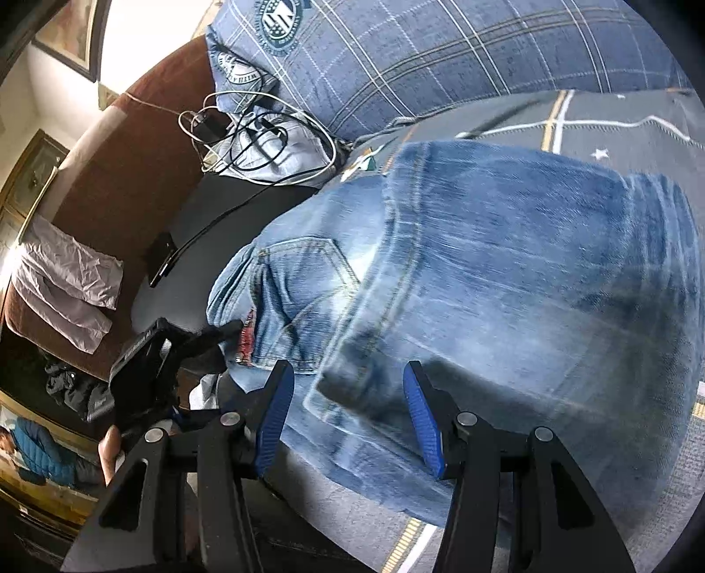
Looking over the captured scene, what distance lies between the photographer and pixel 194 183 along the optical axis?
0.45 metres

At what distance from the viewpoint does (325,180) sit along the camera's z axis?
345mm

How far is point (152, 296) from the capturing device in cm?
31.8

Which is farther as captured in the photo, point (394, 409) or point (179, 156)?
point (179, 156)

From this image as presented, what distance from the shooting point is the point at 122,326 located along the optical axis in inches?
15.69

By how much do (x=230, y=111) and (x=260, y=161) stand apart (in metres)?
0.15

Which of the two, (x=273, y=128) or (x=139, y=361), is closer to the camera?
(x=139, y=361)

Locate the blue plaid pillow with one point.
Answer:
[441,53]

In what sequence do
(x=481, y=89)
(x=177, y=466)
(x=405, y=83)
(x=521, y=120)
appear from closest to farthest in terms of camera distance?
(x=177, y=466) < (x=521, y=120) < (x=481, y=89) < (x=405, y=83)

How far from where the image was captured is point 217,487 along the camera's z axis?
4.6 centimetres

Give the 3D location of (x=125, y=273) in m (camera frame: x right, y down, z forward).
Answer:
(-0.431, -0.044, 0.403)

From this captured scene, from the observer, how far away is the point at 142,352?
142 mm

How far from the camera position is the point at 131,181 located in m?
0.38

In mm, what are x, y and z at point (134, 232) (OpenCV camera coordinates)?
(-414, -124, 402)

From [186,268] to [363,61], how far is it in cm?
35.5

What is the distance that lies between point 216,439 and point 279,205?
31.1 centimetres

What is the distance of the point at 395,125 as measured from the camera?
0.33m

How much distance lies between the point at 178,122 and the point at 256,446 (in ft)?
2.08

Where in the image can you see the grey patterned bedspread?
(617, 119)
